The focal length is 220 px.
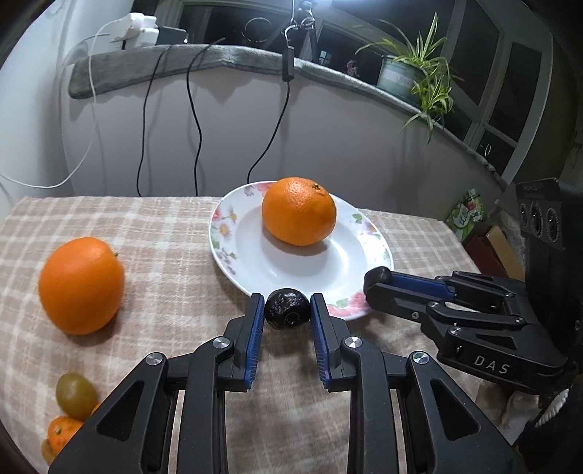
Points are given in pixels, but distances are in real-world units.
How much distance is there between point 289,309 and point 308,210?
101 millimetres

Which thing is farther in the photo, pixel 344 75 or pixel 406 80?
pixel 406 80

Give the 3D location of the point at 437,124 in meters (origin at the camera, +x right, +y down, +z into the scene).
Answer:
(0.384, -0.300, 0.419)

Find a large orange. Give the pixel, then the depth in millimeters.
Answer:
(299, 210), 191 millimeters

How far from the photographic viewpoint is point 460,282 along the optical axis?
131 mm

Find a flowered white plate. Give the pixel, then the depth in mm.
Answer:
(223, 233), 184 mm

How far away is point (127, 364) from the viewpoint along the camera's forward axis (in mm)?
106

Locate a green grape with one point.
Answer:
(75, 396)

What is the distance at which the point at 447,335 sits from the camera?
3.11 inches

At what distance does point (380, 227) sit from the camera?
311 millimetres

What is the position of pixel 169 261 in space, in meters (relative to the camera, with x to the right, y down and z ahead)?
(-0.104, 0.017, 0.179)

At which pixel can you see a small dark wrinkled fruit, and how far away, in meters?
(287, 310), 0.114 meters

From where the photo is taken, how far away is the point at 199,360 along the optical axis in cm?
6.7

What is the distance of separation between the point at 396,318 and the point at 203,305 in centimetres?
17.9

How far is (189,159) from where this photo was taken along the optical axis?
15.08 inches

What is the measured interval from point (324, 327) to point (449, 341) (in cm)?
6.3

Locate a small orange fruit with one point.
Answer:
(62,432)

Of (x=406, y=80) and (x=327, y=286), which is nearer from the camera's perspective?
(x=327, y=286)

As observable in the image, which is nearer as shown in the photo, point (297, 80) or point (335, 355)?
point (335, 355)

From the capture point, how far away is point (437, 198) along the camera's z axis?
61.7 centimetres

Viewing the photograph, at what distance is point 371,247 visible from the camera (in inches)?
8.89

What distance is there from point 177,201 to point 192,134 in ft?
0.631

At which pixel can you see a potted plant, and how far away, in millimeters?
(412, 73), 353 millimeters
